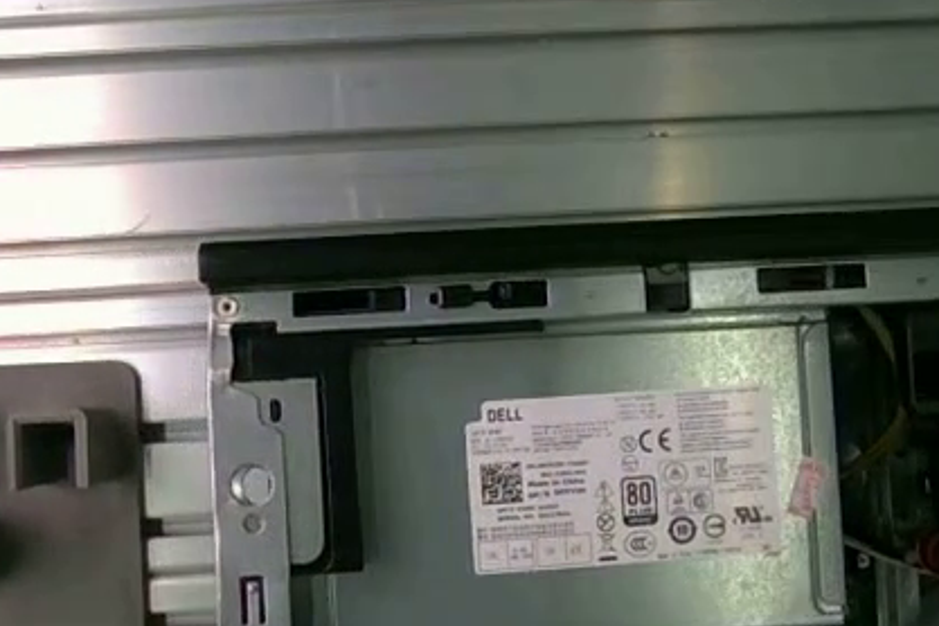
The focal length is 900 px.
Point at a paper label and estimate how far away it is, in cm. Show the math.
Pixel: (631, 476)
Opposite edges: (468, 490), (773, 466)
Span in pixels = sqrt((773 - 468)^2 + (490 - 466)^2) = 306 px
Physical span: about 7.7 cm
Distance from the camera = focal length * physical span / span in pixels = 900 * 7.7 / 306 = 22.6 cm
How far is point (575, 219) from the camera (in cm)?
38.2
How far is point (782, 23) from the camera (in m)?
0.39
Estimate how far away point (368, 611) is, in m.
0.22
